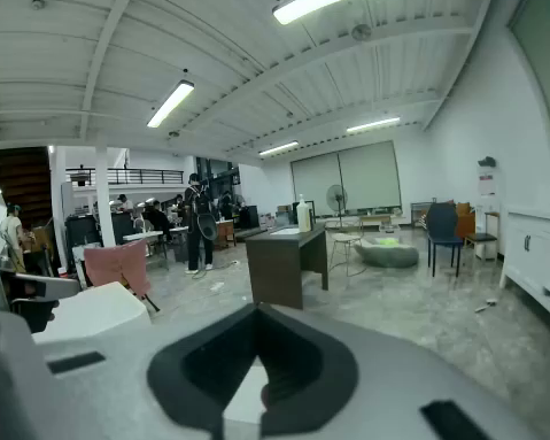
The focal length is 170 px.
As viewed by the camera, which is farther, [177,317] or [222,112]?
[222,112]

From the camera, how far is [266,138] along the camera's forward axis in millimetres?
4337

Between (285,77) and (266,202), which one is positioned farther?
(266,202)

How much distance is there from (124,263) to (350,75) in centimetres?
385.6

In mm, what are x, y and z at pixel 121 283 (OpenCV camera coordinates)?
(-1386, 580, 1181)

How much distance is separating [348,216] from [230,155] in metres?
4.178

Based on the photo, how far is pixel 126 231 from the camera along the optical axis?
2726 millimetres

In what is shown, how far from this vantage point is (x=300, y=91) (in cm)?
259.0

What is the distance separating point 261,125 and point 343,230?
3.795 m

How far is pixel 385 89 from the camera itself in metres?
2.528

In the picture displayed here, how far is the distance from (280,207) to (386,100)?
4286 mm

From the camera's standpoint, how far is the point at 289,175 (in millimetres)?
5745

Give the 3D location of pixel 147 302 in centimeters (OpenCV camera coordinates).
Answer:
(-156.1, 103.3, 170.2)

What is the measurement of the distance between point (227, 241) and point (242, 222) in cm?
150.9

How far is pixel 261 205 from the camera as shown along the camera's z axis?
631.1 cm

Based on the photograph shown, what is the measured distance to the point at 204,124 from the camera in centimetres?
279.8

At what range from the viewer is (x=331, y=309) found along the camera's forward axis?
146.6 cm

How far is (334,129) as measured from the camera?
4.402 meters

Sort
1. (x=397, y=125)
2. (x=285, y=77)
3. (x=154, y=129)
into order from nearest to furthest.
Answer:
(x=285, y=77)
(x=154, y=129)
(x=397, y=125)

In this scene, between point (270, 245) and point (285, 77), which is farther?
point (285, 77)

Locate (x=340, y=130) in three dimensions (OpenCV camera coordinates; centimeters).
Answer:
(188.9, -254.1, 451.6)

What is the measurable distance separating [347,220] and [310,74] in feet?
13.849

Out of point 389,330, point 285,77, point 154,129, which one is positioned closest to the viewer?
point 389,330
